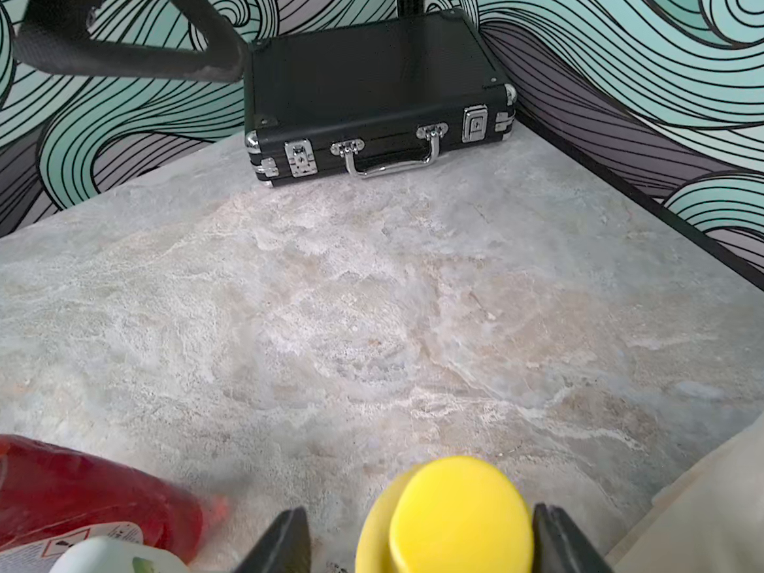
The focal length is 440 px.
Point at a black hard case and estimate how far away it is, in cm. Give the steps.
Position in the image: (376, 80)
Opposite edges: (245, 117), (507, 77)
Size in the image = sqrt((507 - 245)^2 + (117 - 77)^2) = 265 px
Physical size ≈ 29.4 cm
Distance = focal length * physical size / size in the image = 440 * 29.4 / 265 = 48.8 cm
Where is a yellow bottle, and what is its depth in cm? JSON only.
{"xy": [446, 549], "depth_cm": 7.8}
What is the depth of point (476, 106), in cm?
48.7
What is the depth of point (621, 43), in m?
0.454
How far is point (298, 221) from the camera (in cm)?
47.6
